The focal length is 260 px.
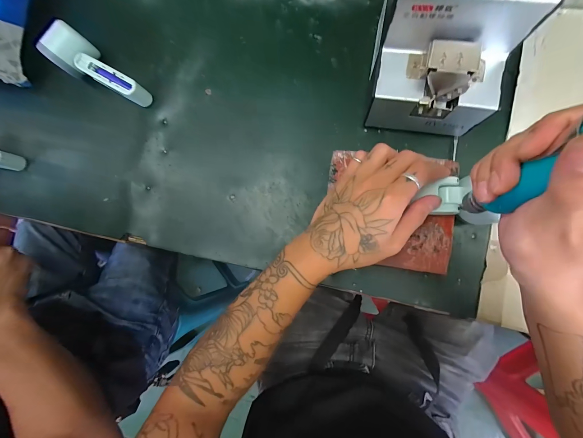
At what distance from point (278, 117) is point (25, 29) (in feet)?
1.43

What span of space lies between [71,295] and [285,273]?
0.56 meters

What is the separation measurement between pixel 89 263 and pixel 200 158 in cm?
56.2

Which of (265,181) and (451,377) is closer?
(265,181)

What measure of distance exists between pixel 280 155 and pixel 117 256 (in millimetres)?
472

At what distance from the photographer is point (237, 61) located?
15.30 inches

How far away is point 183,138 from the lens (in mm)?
396

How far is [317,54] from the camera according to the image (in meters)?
0.38

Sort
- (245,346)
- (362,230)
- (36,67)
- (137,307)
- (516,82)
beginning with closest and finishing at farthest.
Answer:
(362,230), (245,346), (516,82), (36,67), (137,307)

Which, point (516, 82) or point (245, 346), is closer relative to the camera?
point (245, 346)

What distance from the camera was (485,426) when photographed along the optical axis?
932 millimetres

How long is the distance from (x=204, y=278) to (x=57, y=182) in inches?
31.47

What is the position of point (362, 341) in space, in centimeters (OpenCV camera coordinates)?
(12.8, 22.0, 47.1)

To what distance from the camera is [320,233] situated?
269 millimetres

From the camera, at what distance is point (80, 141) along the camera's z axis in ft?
1.59

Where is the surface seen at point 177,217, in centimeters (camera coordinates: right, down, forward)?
(-16.3, -0.2, 37.6)

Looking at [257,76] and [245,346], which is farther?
[257,76]

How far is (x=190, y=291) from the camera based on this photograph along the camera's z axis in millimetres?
1118

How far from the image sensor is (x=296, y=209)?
1.185 feet

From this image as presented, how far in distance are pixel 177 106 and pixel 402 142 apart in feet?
1.10

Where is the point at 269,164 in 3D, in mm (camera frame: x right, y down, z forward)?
(-31, -77, 371)

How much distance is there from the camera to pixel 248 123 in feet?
1.26

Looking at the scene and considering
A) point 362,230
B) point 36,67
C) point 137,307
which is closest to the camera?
point 362,230
